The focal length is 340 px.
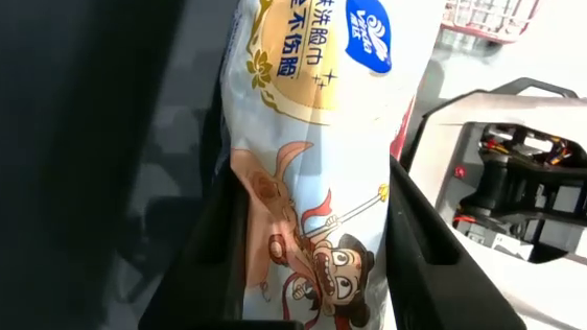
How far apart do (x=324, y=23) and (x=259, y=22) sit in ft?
0.068

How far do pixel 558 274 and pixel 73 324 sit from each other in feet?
3.607

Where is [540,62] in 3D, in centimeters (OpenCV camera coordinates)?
(76.5, -31.8, 109.0)

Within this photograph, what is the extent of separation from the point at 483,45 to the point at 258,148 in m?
1.213

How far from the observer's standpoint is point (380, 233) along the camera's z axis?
0.307ft

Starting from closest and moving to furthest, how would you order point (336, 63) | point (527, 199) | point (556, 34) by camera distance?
1. point (336, 63)
2. point (527, 199)
3. point (556, 34)

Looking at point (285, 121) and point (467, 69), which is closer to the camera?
point (285, 121)

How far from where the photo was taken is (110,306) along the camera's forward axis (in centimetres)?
22.7

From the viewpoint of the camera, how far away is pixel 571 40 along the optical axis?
1.089 m

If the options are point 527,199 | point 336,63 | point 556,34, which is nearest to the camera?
point 336,63

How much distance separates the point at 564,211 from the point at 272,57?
0.875 m

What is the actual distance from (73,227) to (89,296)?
0.048 meters

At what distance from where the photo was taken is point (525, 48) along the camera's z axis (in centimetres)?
108.8

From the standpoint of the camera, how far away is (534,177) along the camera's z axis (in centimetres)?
84.7

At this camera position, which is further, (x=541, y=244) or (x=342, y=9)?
(x=541, y=244)

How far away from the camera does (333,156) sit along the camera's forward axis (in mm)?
89

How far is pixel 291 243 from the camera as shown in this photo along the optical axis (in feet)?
0.301

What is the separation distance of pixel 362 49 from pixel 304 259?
2.25 inches

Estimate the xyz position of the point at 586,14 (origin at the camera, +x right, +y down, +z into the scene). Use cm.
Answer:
(89.0, -45.9, 108.5)

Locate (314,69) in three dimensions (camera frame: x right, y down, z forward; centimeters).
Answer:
(0.6, -2.5, 8.9)

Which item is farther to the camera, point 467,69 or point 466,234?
point 467,69

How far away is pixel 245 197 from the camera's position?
0.099 meters

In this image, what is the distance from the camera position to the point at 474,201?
2.928ft
